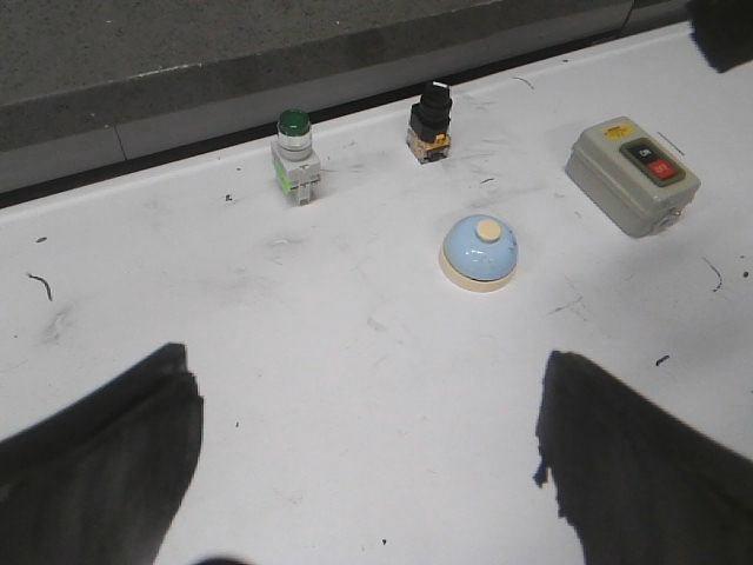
Question: Estimate how far from the lens the grey switch box is. Don't use digits.
Answer: forty-eight centimetres

Question: Looking at this picture, how long is the grey switch box? Don't use digits.
Answer: eleven centimetres

